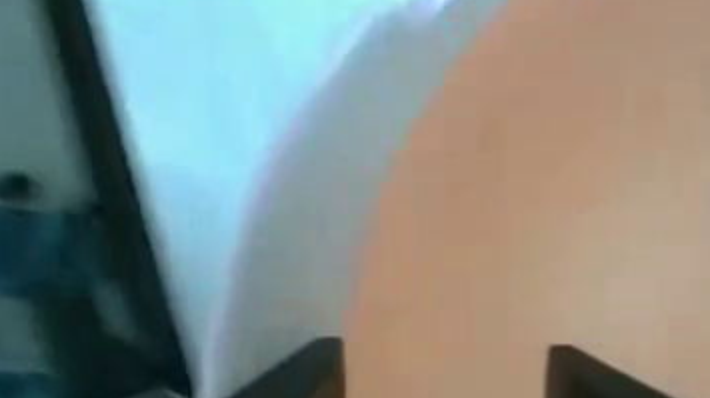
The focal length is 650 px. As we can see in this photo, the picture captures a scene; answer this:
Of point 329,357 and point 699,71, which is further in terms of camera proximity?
point 699,71

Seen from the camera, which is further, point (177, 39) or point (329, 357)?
point (177, 39)

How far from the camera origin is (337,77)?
17.6 centimetres

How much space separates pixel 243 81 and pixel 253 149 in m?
0.020

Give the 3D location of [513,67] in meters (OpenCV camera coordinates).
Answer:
(0.040, -0.033, 0.163)

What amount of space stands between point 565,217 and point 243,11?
105 mm

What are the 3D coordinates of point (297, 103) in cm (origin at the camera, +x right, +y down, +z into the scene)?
(-1.5, -2.6, 17.9)

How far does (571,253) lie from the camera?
0.531 ft

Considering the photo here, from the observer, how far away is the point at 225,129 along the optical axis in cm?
18.8

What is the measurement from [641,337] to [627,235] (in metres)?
0.026

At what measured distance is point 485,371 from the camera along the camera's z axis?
163 mm

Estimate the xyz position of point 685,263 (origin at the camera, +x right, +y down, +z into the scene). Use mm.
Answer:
(83, 16, 156)

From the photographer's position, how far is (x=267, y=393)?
0.264 feet

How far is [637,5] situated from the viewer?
156 mm

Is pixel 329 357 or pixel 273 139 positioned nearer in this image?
pixel 329 357

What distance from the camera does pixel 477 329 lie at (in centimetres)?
16.4

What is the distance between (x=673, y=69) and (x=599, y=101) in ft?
0.061

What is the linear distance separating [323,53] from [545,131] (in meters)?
0.062

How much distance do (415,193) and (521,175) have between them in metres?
0.027

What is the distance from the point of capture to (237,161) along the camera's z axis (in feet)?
0.610

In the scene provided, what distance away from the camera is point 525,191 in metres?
0.163
